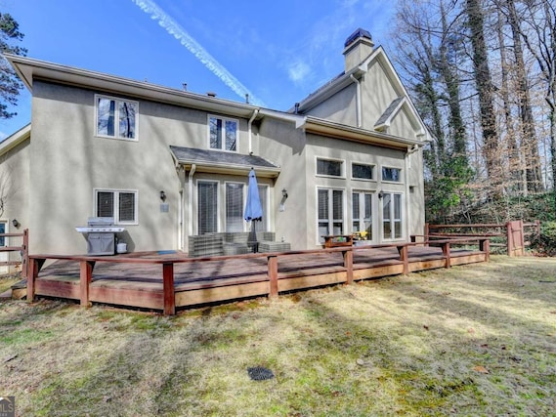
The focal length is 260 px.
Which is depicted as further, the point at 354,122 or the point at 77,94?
the point at 354,122

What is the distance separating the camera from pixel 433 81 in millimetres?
17600

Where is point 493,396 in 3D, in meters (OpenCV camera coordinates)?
(1.89, 1.66, 2.42)

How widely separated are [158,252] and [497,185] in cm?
1464

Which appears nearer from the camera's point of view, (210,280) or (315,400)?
(315,400)

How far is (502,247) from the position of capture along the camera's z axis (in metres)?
10.9

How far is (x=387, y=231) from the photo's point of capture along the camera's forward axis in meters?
10.1

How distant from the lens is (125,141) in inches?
332

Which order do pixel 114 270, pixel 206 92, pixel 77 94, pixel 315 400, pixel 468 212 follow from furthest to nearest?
1. pixel 468 212
2. pixel 206 92
3. pixel 77 94
4. pixel 114 270
5. pixel 315 400

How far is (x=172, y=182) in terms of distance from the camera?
29.8 feet

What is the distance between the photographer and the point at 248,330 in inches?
145

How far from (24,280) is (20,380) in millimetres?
3774

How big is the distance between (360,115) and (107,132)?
376 inches

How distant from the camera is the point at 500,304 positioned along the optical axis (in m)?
4.92

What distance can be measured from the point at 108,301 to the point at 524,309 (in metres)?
7.07

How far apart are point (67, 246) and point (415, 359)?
9003mm

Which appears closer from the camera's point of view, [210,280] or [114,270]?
[210,280]

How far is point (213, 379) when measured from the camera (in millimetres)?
2604

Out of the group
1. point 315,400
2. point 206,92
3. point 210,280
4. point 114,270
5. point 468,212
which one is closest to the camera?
point 315,400

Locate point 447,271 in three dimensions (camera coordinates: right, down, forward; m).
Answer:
(4.60, 1.71, 7.46)

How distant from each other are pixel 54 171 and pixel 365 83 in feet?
39.5

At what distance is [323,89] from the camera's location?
489 inches

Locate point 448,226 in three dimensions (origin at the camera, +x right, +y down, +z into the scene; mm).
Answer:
(6873, 710, 11077)
